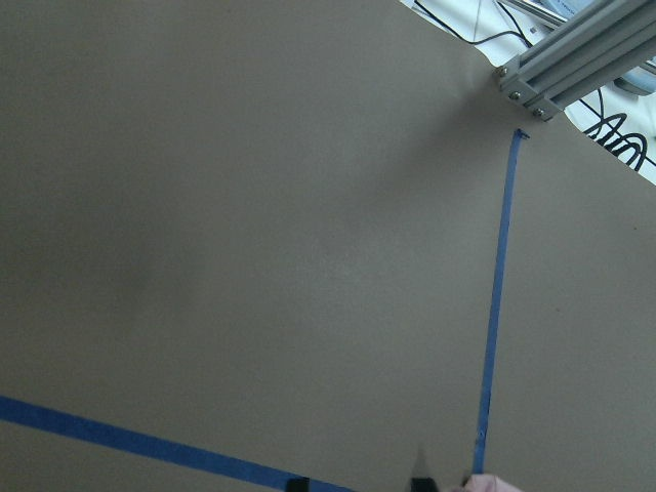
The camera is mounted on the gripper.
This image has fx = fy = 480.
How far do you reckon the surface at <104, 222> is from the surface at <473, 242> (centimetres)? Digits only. 27.5
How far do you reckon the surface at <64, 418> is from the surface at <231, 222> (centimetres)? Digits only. 13.7
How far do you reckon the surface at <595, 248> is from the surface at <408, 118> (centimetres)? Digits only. 23.6
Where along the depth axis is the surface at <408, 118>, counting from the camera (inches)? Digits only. 15.6
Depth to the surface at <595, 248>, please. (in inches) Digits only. 18.5
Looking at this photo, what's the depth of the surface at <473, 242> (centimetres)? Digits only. 39.2
